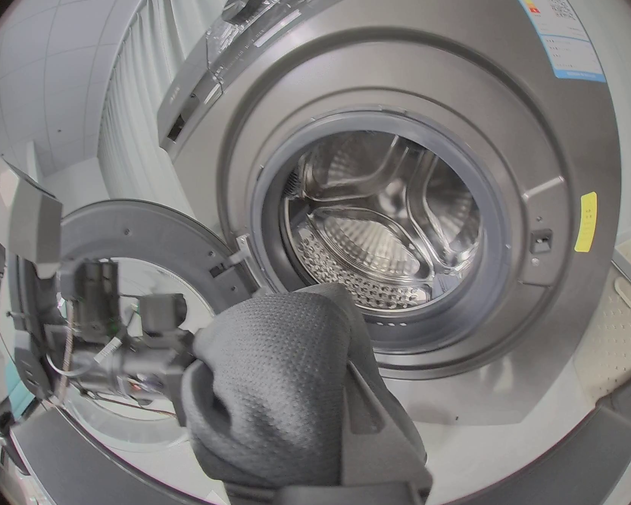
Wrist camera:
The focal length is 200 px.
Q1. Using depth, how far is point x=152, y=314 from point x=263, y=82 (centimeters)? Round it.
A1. 24 centimeters.

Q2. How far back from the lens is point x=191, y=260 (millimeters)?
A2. 269 millimeters.

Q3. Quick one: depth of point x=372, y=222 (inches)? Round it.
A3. 19 inches.

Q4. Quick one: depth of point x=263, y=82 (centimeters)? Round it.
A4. 17 centimeters.

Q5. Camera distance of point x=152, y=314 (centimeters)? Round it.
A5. 12 centimeters.

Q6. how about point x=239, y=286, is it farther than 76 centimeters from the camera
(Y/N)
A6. N.

